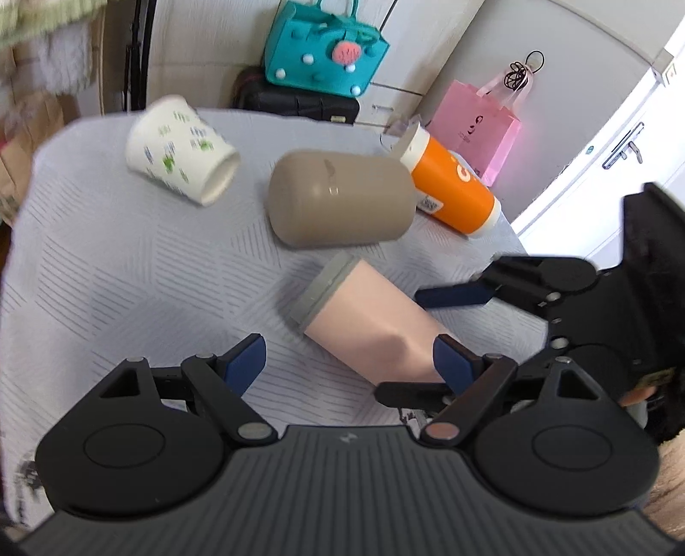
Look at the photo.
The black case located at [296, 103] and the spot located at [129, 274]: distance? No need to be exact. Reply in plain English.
Straight line: 71 centimeters.

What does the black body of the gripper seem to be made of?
Plastic

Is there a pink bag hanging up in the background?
Yes, there is

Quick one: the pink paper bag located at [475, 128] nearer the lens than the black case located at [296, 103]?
no

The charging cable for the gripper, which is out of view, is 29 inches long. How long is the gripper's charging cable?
The charging cable is 29 inches long.

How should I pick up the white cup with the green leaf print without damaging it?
Grip its sides gently

